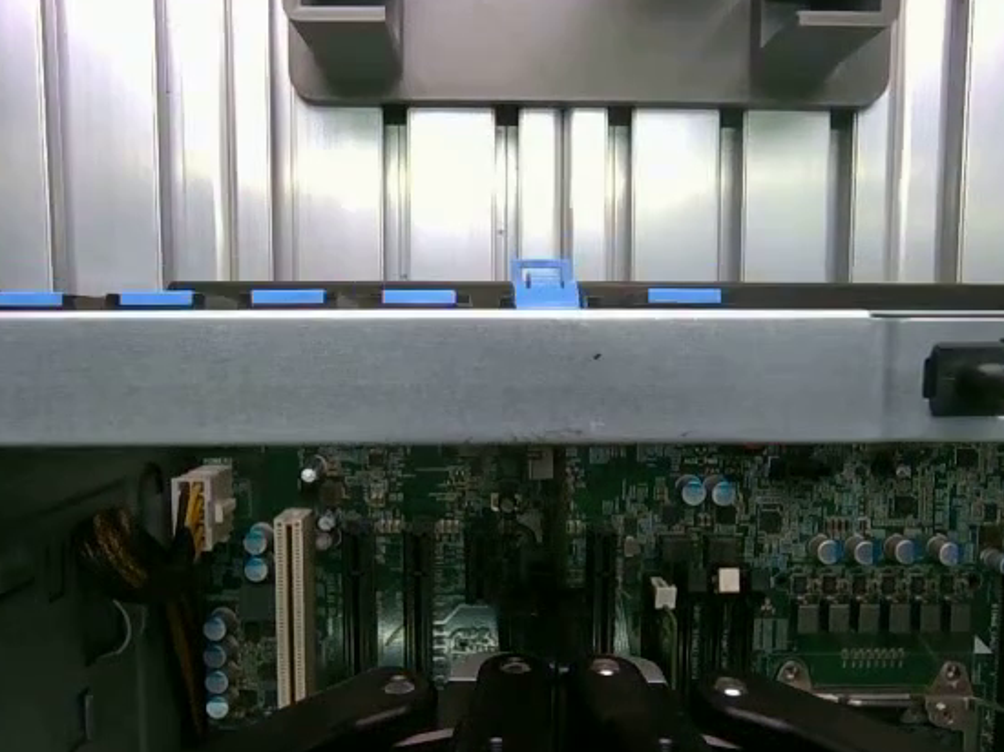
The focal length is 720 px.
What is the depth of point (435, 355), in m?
0.089
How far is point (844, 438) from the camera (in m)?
0.091
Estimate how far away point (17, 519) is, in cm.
16.2
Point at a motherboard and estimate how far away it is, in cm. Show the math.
Position in the image: (836, 570)
Opposite edges: (202, 586), (998, 600)
Size in pixels = √((998 − 202)² + (600 − 586)²) = 796 px
Actual size ≈ 27.5 cm
Depth = focal length × actual size ÷ size in pixels = 720 × 27.5 ÷ 796 = 24.9 cm
